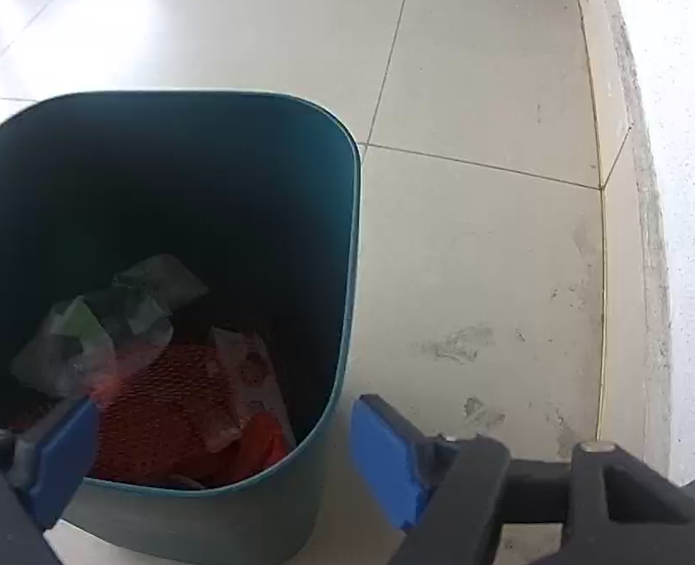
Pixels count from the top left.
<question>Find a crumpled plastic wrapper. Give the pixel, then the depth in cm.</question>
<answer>x=105, y=327, 39cm</answer>
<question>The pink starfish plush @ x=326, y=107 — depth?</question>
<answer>I can't spot any pink starfish plush.</answer>
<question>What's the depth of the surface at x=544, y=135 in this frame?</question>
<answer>The camera is separated from the surface at x=544, y=135 by 75cm.</answer>
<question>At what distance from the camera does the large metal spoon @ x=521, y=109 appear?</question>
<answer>I can't answer that: there isn't a large metal spoon in the photo.</answer>
